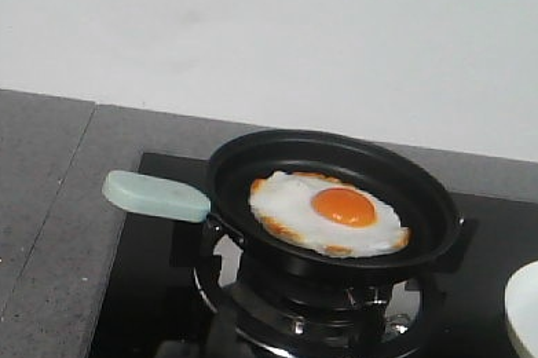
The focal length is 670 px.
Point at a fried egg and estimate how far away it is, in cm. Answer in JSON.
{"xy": [318, 212], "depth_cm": 43.6}
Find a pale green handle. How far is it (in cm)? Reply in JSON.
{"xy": [135, 192], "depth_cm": 35.1}
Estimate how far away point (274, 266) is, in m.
0.40
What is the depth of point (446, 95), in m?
0.69
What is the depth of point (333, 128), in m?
0.72
